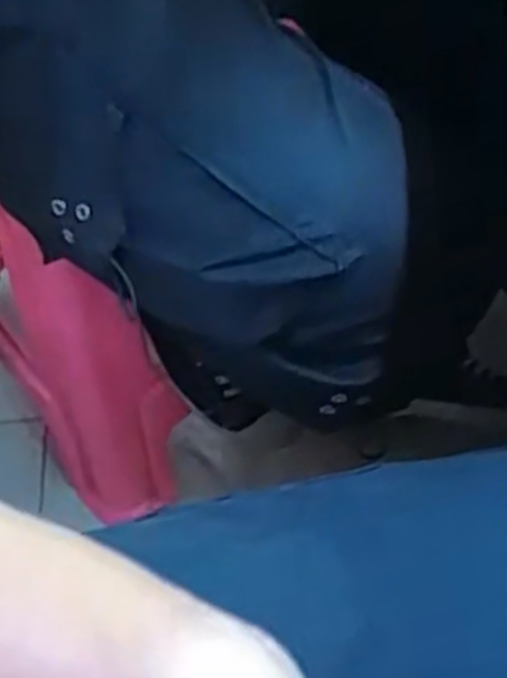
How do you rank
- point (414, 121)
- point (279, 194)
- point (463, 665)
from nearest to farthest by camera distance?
point (463, 665), point (279, 194), point (414, 121)

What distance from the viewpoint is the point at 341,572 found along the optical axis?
288 millimetres

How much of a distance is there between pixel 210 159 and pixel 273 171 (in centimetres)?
3.4

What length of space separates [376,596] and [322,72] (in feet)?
1.162

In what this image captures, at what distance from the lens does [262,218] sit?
0.512 meters

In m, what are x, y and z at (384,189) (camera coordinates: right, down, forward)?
(0.070, -0.079, 0.499)

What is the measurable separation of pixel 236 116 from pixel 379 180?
8.7cm

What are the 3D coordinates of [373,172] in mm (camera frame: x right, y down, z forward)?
(64, -88, 500)

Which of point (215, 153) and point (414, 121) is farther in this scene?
point (414, 121)

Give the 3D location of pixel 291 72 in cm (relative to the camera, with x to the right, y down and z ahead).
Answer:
(2.2, -15.3, 54.8)

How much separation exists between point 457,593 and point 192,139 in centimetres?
31.3

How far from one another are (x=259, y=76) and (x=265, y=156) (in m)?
0.060

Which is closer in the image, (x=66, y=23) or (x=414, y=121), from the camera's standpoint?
(x=66, y=23)

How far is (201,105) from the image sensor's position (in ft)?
1.722

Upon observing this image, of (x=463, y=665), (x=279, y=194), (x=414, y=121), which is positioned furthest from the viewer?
(x=414, y=121)

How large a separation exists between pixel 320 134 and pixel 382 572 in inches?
11.45

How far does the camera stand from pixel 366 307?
0.516m

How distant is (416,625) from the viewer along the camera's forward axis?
0.277 meters

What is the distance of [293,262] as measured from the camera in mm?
513

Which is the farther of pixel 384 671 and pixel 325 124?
pixel 325 124

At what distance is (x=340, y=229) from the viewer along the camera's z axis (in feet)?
1.654

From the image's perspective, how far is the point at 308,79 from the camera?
0.541 m

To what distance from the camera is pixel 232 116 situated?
1.702 ft
